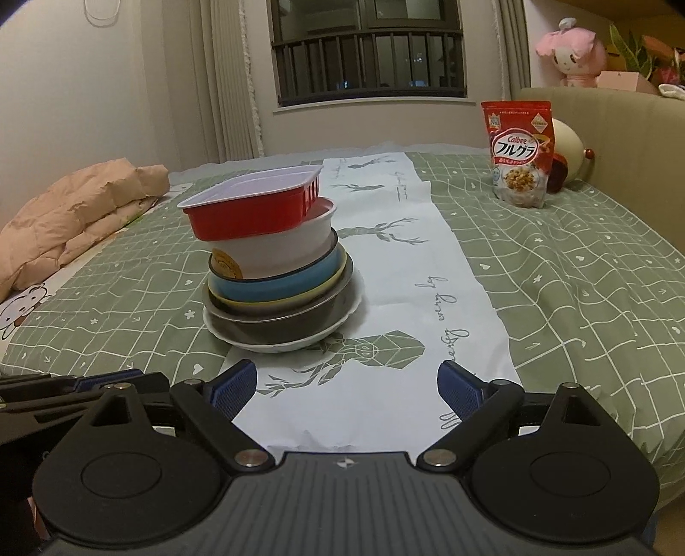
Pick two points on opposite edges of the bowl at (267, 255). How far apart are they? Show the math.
Actual size: about 12.1 cm
Edge pixels: (215, 270), (330, 224)
Size in the image = sqrt((330 - 215)^2 + (270 - 224)^2) = 124 px
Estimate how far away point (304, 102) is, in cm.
212.8
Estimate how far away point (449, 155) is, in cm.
107.3
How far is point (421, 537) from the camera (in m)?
0.037
